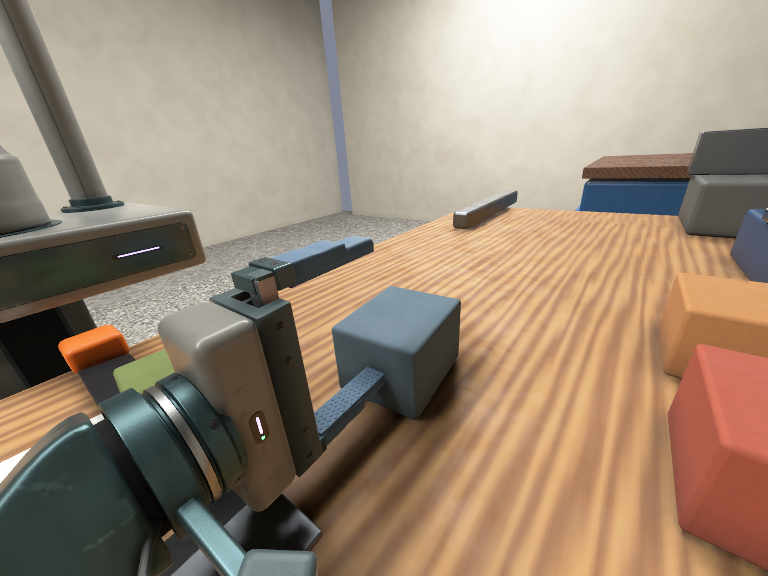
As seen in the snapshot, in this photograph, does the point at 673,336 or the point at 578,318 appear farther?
the point at 578,318

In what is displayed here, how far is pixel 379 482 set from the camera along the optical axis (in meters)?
0.227

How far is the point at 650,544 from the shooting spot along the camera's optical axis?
0.183 m

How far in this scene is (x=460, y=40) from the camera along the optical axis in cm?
381.1

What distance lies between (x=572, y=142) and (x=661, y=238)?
11.576 ft

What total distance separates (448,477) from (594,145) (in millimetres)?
4267

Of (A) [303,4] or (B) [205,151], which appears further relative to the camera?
(A) [303,4]

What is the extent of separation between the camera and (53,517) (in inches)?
3.86

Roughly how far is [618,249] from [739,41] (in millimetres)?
3730

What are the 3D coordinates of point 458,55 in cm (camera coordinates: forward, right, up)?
(388.3, 93.8, 292.7)

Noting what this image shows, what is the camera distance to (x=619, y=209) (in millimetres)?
1173

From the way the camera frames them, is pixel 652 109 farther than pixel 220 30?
No

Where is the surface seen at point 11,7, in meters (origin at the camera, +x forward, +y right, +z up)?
(0.443, -0.535, 0.403)

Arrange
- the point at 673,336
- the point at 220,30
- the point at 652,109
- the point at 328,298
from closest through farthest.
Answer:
the point at 673,336
the point at 328,298
the point at 652,109
the point at 220,30

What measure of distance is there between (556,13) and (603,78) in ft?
2.758

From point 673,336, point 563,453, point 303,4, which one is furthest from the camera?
point 303,4

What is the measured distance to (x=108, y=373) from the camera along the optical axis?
350 mm

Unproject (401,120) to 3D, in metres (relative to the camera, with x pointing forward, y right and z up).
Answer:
(4.644, 0.264, 2.522)

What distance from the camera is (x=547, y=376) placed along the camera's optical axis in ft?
1.046

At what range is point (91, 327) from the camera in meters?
0.619

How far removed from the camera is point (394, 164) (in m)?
4.984

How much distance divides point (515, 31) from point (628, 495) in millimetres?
4626

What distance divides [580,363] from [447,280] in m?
0.267
